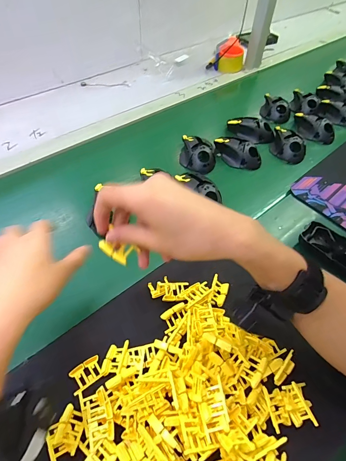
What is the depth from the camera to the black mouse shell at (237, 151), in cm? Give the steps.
Opposite edges: (215, 149), (260, 156)
Physical size parallel to the image plane ≈ 9.8 cm
Size in pixels = sqrt((260 - 215)^2 + (156 - 149)^2) = 46 px
Focal length ≈ 280 px
Depth = focal length * physical size / size in pixels = 280 * 9.8 / 46 = 59.7 cm
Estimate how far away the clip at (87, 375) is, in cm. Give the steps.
Opposite edges: (68, 376), (98, 357)
Physical size parallel to the image plane ≈ 4.2 cm
Size in pixels = sqrt((98 - 68)^2 + (376 - 357)^2) = 36 px
Depth = focal length * physical size / size in pixels = 280 * 4.2 / 36 = 32.7 cm
